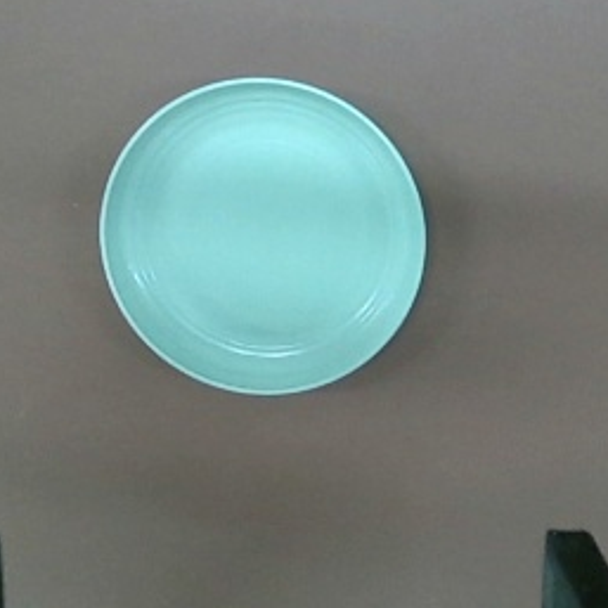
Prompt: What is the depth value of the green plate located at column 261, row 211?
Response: 572 mm

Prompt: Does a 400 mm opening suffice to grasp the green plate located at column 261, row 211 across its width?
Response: yes

